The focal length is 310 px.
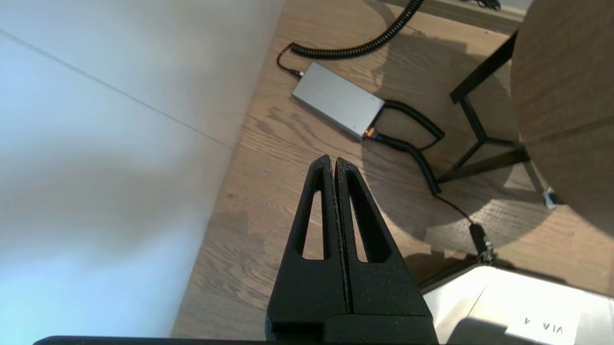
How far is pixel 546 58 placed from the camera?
0.301m

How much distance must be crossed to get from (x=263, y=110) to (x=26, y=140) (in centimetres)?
58.7

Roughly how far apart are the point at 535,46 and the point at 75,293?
2.169 feet

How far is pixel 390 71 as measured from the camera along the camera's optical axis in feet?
2.717

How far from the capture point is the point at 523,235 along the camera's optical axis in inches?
29.93

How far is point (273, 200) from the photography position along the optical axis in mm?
842

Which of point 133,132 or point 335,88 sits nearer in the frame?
point 133,132

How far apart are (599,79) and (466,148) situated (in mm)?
569

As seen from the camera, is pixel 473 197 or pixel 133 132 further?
pixel 473 197

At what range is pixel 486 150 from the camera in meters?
0.781

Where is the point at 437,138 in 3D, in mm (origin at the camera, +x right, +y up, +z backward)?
(339, 100, -796)

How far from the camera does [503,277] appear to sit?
51.8cm

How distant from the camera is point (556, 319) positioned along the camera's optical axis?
50.5 centimetres

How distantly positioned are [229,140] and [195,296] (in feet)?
1.478

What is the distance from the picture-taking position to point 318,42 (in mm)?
848

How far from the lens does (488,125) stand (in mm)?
789

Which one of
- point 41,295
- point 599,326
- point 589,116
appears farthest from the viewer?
point 599,326

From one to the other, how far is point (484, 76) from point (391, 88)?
238 millimetres

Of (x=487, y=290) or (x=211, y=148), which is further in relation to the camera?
(x=211, y=148)

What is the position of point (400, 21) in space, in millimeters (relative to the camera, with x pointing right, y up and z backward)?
(234, 380, -754)

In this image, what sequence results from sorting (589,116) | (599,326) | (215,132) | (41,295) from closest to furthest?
(589,116) → (41,295) → (599,326) → (215,132)

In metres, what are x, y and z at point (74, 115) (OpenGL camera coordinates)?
(-0.260, 0.069, -0.350)

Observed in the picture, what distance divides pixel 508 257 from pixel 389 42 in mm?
631
